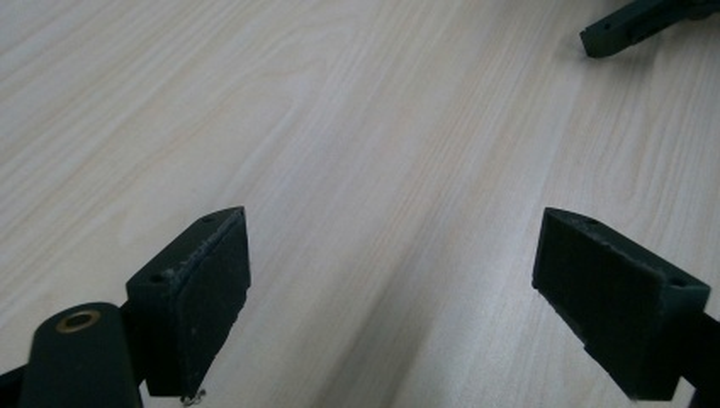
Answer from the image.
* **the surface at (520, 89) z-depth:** 196 mm.
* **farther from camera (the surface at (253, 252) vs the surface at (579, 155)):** The surface at (579, 155).
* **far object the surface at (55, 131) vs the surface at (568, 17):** The surface at (568, 17).
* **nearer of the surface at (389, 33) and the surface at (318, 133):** The surface at (318, 133).
